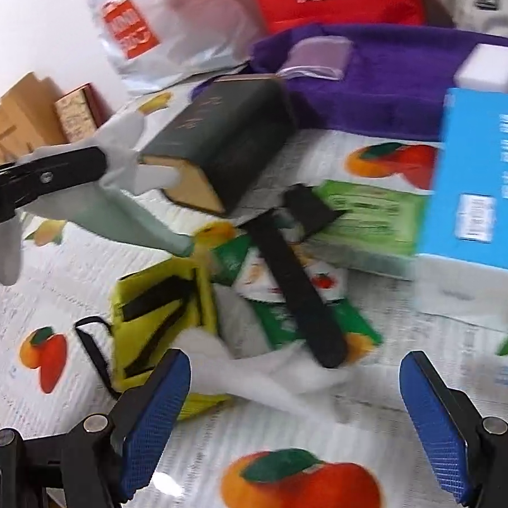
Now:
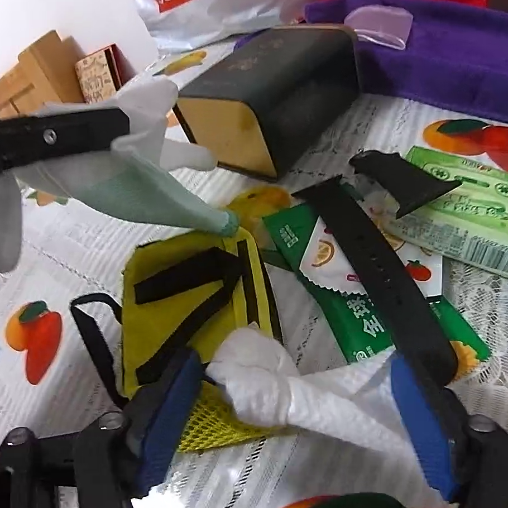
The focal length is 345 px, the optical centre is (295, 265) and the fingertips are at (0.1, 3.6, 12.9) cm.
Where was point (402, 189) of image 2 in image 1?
[307, 220]
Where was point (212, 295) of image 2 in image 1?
[174, 310]
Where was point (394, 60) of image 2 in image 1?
[321, 98]
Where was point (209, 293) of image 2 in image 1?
[172, 309]
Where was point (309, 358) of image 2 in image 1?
[246, 351]
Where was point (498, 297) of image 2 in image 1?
[394, 295]
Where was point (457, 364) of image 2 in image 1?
[348, 350]
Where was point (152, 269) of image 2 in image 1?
[132, 294]
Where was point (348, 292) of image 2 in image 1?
[271, 301]
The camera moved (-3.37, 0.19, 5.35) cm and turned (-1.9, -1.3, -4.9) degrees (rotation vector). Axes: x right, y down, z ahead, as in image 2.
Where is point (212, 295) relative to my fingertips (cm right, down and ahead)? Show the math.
Match in image 1: (174, 310)
Lens distortion: too large to triangulate
Estimated depth: about 14.9 cm
Right of the camera = (x - centre x) * depth / focal length = (212 - 295) * 14.9 / 345 = -3.6 cm
Down from the camera = (y - centre y) * depth / focal length = (295 - 265) * 14.9 / 345 = 1.3 cm
Offset = (right, down, depth) - fingertips = (-3.6, 1.3, 14.9) - (0.1, 3.6, 12.9) = (-3.7, -2.3, 2.0) cm
Between the fingers? no
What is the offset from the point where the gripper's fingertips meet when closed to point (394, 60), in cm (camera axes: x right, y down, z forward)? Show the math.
Match in image 1: (321, 98)
Lens distortion: too large to triangulate
Estimated depth: about 21.7 cm
Right of the camera: about 7.5 cm
Down from the camera: about -15.4 cm
Offset = (right, down, depth) - fingertips = (7.5, -15.4, 21.7) - (0.1, 3.6, 12.9) = (7.4, -19.0, 8.8) cm
Between the fingers? no
